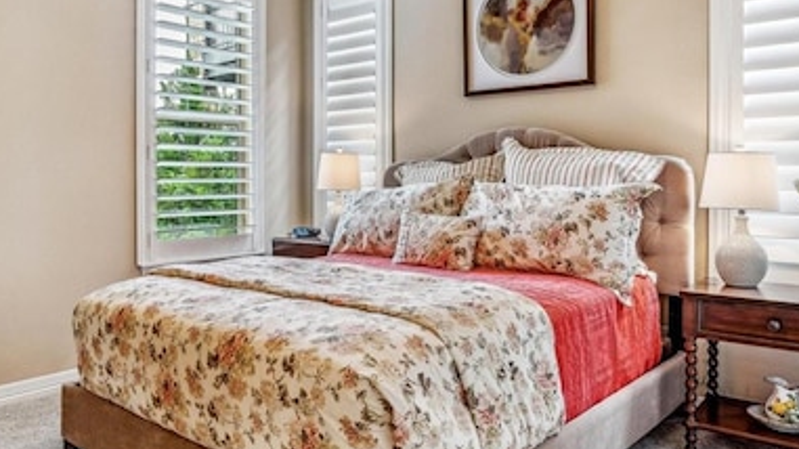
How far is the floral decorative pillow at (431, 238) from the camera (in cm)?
296.1
